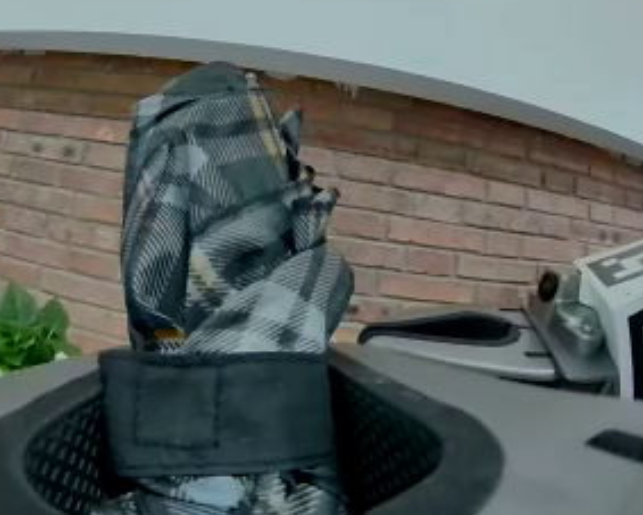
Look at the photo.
| lens-to-folded umbrella at (228, 264) distance | 9 centimeters |
| the spot at pixel (237, 400) z distance from camera | 8 centimeters |
| which farther the spot at pixel (251, 175) vs the spot at pixel (451, 191) | the spot at pixel (451, 191) |
| the spot at pixel (264, 325) z distance from camera | 9 centimeters |
| depth to the spot at pixel (139, 87) | 62 centimeters |
| the spot at pixel (173, 400) z distance from camera | 8 centimeters |
| the spot at pixel (255, 318) depth estimate | 9 centimeters |
